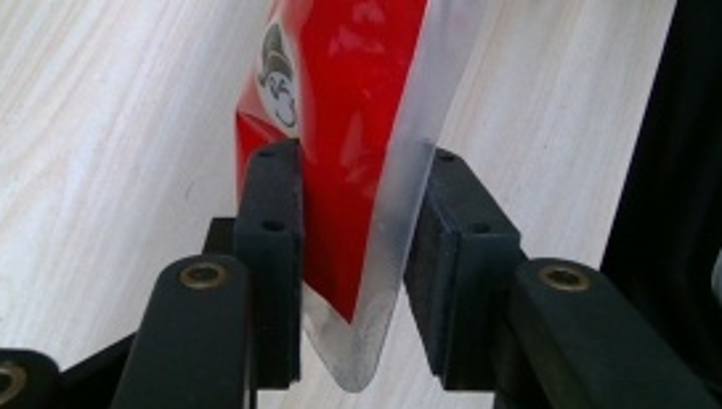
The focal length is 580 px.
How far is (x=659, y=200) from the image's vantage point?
358 mm

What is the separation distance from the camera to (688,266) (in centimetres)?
34.4

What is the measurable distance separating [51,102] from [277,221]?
0.217m

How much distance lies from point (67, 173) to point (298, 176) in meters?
0.188

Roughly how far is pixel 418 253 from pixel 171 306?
4.1 cm

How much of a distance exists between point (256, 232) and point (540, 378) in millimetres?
41

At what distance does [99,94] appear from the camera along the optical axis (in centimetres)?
25.5

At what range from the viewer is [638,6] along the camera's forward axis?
0.967 feet

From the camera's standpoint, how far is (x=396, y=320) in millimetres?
248

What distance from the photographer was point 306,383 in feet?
0.783

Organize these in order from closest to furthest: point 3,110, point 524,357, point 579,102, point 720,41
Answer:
point 524,357, point 3,110, point 579,102, point 720,41

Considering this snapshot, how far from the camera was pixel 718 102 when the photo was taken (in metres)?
0.364

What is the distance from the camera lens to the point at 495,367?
0.085 meters

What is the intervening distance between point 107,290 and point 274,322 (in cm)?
18.1

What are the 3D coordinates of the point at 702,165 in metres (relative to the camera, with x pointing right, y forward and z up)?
(0.199, 0.355, 0.023)

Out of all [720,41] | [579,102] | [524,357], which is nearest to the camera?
[524,357]

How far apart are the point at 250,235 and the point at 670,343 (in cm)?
33.2

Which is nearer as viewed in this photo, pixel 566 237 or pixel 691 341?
pixel 566 237

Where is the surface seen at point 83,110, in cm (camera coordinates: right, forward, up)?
(-12.7, 25.3, 4.3)

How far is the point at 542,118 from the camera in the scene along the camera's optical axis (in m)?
0.276

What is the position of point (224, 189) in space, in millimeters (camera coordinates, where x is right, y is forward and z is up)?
(-61, 252, 6)

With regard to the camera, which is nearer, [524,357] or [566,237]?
[524,357]
